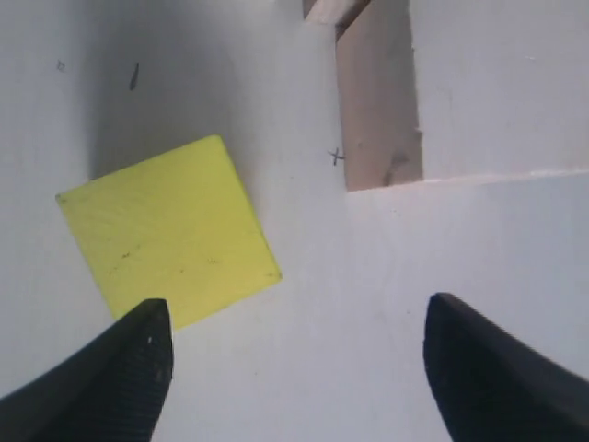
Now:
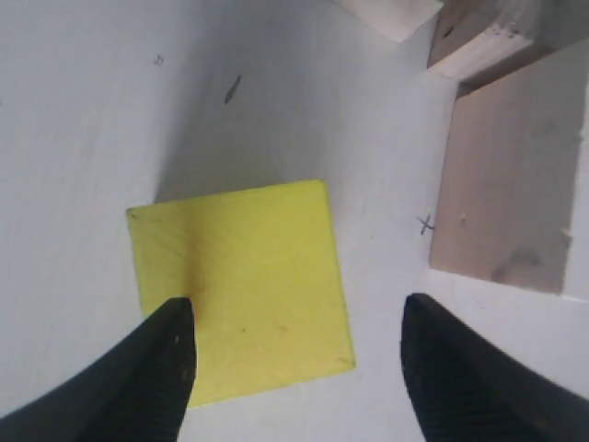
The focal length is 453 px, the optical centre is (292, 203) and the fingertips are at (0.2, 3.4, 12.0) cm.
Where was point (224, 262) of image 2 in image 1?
[150, 220]
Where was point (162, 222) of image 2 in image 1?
[88, 199]
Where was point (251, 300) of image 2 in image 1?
[182, 246]
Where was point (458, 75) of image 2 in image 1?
[331, 18]
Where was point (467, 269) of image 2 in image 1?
[370, 182]
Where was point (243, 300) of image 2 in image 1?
[175, 247]
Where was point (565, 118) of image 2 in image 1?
[401, 36]
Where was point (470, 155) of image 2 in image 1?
[353, 87]
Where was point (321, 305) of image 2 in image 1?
[241, 235]
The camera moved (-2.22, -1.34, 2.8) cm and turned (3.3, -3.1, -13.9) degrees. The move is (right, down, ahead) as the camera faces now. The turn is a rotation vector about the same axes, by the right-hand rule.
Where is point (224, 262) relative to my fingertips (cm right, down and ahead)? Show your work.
In image 1: (150, 220)
Lens distortion: small
Corrected for the turn = (150, 220) rotated by (-3.3, 3.1, 13.9) degrees = (173, 214)
Parallax in x = 173 - 224 = -51 px
Pixels from centre = 173 - 292 = -119 px
Depth = (focal length × move right - pixels from centre × move ahead) / parallax = (453 × (-2.22) - (-119) × 2.8) / (-51) = (-1005.66 - (-333.2)) / (-51) = -672.46 / (-51) = 13.2 cm
Right of the camera = (x - centre x) × depth / focal length = (224 - 292) × 13.2 / 453 = -2.0 cm
Down from the camera = (y - centre y) × depth / focal length = (262 - 203) × 13.2 / 453 = 1.7 cm
From the fingertips = (right, down, depth) - fingertips = (-2.0, 1.7, 13.2) - (0.2, 3.4, 12.0) = (-2.2, -1.7, 1.2) cm
Would closing now pinch that exact spot? no
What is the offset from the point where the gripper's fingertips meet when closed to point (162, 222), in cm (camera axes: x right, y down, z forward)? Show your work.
In image 1: (88, 199)
Lens distortion: small
Corrected for the turn = (88, 199) rotated by (-3.3, 3.1, 13.9) degrees = (121, 180)
Parallax in y = 180 - 222 = -42 px
Pixels from centre = 180 - 203 = -23 px
Depth = (focal length × move down - pixels from centre × move ahead) / parallax = (453 × (-1.34) - (-23) × 2.8) / (-42) = (-607.02 - (-64.4)) / (-42) = -542.62 / (-42) = 12.9 cm
Right of the camera = (x - centre x) × depth / focal length = (162 - 292) × 12.9 / 453 = -3.7 cm
Down from the camera = (y - centre y) × depth / focal length = (222 - 203) × 12.9 / 453 = 0.5 cm
From the fingertips = (right, down, depth) - fingertips = (-3.7, 0.5, 12.9) - (0.2, 3.4, 12.0) = (-3.9, -2.9, 0.9) cm
Would closing now pinch that exact spot? no
